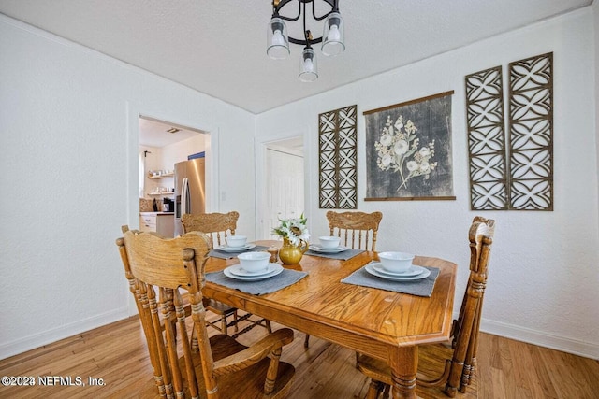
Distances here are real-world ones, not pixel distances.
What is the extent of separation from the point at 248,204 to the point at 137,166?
1.52 metres

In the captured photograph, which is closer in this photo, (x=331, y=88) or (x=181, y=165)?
(x=331, y=88)

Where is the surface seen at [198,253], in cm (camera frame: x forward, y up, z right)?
(66, -14, -26)

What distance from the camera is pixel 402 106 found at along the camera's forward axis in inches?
99.7

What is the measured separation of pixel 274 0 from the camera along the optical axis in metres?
1.29

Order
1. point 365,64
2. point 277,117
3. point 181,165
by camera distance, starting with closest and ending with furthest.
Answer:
point 365,64 < point 277,117 < point 181,165

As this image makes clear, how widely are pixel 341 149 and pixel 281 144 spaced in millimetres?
1280

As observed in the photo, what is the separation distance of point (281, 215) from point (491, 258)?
299 centimetres

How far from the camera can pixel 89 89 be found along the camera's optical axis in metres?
2.24

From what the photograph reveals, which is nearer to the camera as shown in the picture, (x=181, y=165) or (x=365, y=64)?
(x=365, y=64)

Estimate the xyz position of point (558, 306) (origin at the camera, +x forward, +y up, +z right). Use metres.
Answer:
(1.86, -0.79, 1.91)

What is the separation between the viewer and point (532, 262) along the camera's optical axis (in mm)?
1950

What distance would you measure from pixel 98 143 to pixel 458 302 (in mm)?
3562

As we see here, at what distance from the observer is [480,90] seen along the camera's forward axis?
214 centimetres

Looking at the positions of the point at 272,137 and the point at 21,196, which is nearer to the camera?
the point at 21,196

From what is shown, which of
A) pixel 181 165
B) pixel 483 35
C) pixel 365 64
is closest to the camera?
pixel 483 35

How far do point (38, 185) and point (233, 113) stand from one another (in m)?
2.21

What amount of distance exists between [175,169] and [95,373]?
11.2 ft

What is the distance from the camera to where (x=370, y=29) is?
6.60 feet

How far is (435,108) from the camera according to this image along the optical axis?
2354 millimetres

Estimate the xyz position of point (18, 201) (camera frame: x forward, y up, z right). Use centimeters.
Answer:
(190, -1, -212)

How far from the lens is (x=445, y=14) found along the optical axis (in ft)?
6.07

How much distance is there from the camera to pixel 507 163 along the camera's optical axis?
2.02 metres
